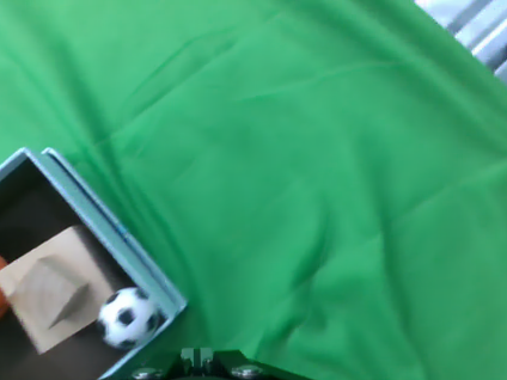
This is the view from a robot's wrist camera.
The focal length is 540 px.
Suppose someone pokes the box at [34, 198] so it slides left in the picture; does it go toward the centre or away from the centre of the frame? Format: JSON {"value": "away from the centre"}
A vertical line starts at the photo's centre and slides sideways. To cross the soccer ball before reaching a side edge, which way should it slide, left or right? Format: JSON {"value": "left"}
